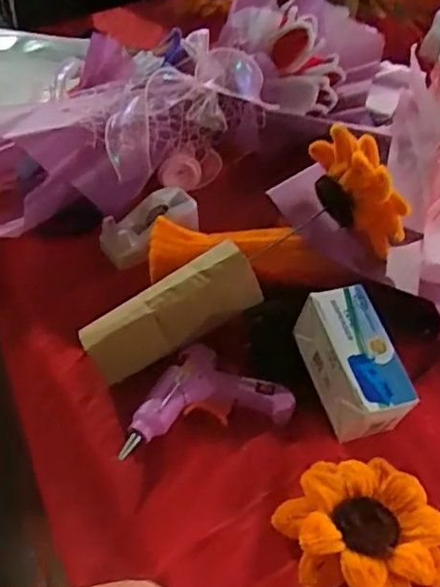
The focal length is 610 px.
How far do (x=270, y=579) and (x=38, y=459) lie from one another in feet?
0.730

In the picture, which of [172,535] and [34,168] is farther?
[34,168]

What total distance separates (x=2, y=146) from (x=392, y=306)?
1.450 feet

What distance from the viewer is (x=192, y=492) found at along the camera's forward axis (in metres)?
0.450

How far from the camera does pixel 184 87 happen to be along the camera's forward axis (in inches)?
25.61

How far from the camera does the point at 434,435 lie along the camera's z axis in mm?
465

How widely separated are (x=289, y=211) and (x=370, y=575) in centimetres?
33.7

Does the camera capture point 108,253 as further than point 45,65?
No

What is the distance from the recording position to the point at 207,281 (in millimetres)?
497

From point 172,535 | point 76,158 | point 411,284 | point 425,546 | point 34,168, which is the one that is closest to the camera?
point 425,546

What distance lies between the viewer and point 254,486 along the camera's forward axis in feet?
1.468

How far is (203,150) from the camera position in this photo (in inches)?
27.38

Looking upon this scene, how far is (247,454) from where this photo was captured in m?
0.465

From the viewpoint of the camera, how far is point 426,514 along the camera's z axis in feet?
1.321

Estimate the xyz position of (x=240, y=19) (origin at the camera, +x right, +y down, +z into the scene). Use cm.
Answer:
(2.2, -29.7, 68.4)

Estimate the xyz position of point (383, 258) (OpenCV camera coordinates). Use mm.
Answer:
(140, -30, 531)

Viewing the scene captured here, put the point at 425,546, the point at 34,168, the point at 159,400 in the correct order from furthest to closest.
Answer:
the point at 34,168
the point at 159,400
the point at 425,546

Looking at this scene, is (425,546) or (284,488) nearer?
(425,546)

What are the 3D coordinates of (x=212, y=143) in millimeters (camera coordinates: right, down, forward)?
(-8, -166, 687)

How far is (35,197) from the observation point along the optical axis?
24.45 inches

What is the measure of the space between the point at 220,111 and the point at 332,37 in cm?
21.8

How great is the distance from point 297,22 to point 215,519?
511mm

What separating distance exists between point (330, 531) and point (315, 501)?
0.090ft
